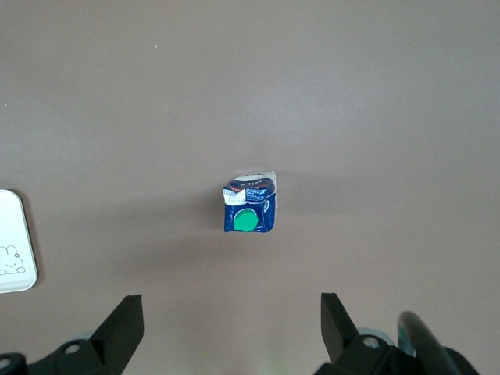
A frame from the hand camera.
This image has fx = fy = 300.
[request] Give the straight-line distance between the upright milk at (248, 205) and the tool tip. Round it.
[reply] about 26 cm
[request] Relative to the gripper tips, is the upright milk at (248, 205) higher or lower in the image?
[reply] higher
